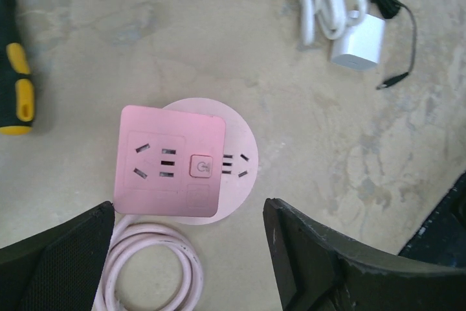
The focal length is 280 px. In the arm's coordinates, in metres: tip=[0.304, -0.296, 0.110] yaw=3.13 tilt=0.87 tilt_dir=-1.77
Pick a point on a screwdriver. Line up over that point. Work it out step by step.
Screwdriver: at (8, 87)
Going straight down, the gripper lands at: (190, 200)
Gap right in the picture ~ -0.113 m
Gap up in the picture ~ 0.070 m
Picture right, in the arm's axes = (cos(yaw), sin(yaw)) = (cos(3.13), sin(3.13)) = (-1.000, 0.012)
Picture up, in the arm's axes = (-sin(yaw), cos(yaw)) = (-0.012, -1.000)
Move = gap right * picture right + gap up * picture up = -0.113 * (-1.000, 0.012) + 0.070 * (-0.012, -1.000) = (0.112, -0.071) m
Goal = tip + move = (0.304, -0.296) + (0.112, -0.071) = (0.416, -0.367) m
Length of the move = sqrt(0.112**2 + (-0.071)**2) = 0.133 m
Lined up to begin with (within 0.02 m)? 0.133 >= 0.02, so no
